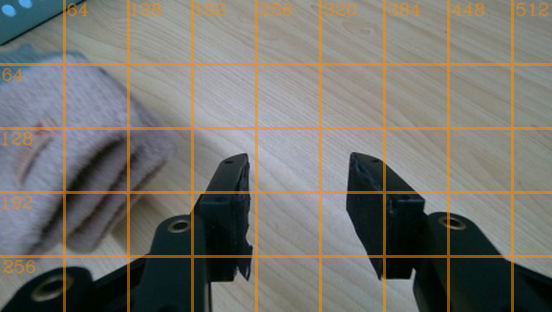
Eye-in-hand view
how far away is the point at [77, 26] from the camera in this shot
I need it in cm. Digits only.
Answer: 27.0
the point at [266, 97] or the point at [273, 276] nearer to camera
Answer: point at [273, 276]
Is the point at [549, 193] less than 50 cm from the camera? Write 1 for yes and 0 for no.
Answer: 1
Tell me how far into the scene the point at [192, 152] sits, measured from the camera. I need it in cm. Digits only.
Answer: 20.7
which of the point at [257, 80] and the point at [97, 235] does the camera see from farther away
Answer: point at [257, 80]
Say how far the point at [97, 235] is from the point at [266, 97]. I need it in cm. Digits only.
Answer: 15.0
